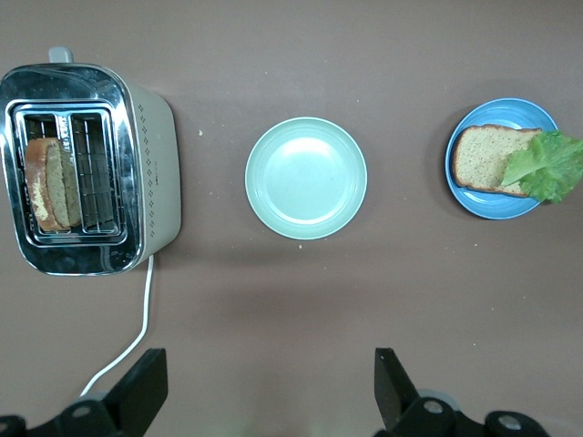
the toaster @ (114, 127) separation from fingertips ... 350 millimeters
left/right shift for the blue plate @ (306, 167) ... right 29 millimeters
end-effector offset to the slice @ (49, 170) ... left 252 millimeters; up 99 millimeters; forward 218 millimeters
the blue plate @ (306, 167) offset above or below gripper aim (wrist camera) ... up 116 millimeters
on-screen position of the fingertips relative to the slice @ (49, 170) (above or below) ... below
